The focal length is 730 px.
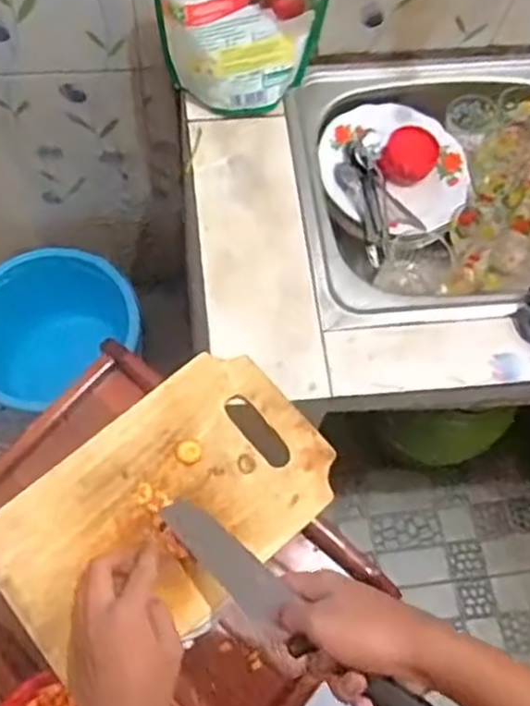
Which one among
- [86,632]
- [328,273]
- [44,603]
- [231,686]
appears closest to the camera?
[86,632]

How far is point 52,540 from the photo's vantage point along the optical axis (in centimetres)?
62.7

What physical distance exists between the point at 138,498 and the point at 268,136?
0.521 meters

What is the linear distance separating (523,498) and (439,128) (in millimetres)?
903

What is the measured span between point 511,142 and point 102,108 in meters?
0.595

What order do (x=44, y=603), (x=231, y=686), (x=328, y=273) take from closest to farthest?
(x=44, y=603) → (x=231, y=686) → (x=328, y=273)

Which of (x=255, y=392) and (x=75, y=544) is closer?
(x=75, y=544)

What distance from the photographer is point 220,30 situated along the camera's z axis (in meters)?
0.848

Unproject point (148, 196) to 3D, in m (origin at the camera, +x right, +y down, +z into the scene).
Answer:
(-0.207, -0.276, 1.262)

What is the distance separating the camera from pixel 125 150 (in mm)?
1147

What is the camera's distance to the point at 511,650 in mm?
1417

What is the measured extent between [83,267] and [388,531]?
0.765 m

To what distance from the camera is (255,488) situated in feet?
2.176

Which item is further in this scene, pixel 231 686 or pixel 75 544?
pixel 231 686

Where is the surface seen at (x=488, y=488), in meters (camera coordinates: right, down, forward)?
(0.473, 0.286, 1.630)

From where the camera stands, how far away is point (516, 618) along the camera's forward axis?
143.6 cm

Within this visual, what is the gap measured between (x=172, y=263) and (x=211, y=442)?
2.615 ft

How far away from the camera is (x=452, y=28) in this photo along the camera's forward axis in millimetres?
997

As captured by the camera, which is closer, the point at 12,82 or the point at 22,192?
the point at 12,82

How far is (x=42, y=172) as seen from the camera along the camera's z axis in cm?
119.6

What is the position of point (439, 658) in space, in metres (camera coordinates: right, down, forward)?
(0.103, 0.182, 0.463)

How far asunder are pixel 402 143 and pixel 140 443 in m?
0.563

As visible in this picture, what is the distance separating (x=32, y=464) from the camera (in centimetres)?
86.2
